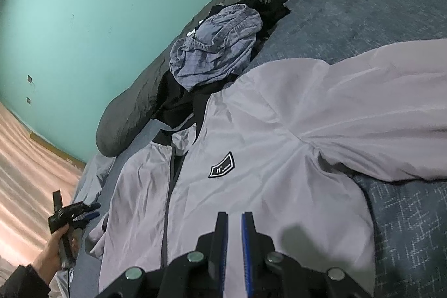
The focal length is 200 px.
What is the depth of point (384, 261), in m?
0.10
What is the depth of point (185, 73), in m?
0.49
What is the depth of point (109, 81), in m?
1.19
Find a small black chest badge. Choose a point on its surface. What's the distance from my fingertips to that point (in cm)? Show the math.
Where the fingertips would meet: pixel (233, 220), depth ≈ 12.9 cm
Small black chest badge: pixel (222, 165), depth ≈ 27.6 cm
Forward = object depth - fingertip depth = 27.6 - 12.9 = 14.7 cm
Right of the fingertips ≈ -1.4 cm
Down from the fingertips ≈ -3.7 cm
Distance = sqrt(forward^2 + right^2 + down^2) = sqrt(14.7^2 + (-1.4)^2 + (-3.7)^2) = 15.2 cm
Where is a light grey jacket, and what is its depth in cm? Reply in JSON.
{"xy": [267, 151], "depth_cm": 21.7}
